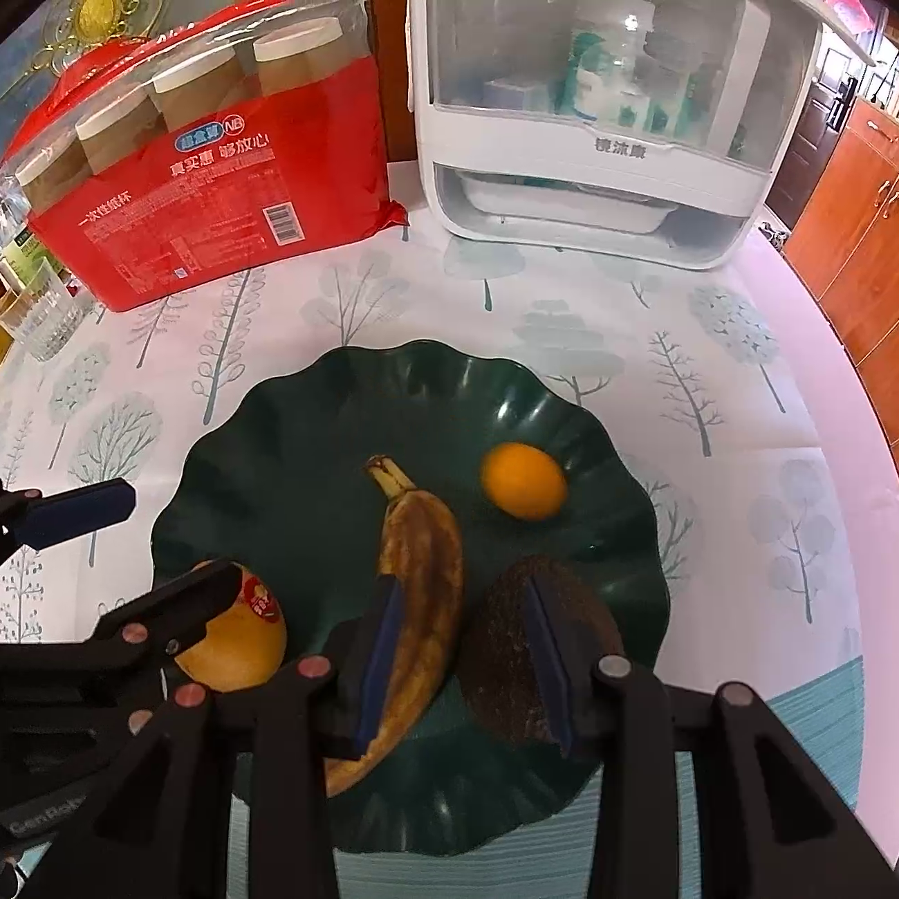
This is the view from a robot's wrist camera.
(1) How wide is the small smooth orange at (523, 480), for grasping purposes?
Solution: 3.8 centimetres
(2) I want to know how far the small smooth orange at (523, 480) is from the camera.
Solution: Roughly 17.0 centimetres.
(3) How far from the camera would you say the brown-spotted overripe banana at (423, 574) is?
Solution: The depth is 15.1 centimetres.
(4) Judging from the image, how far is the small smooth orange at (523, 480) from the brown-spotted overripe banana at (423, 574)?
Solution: approx 5.5 centimetres
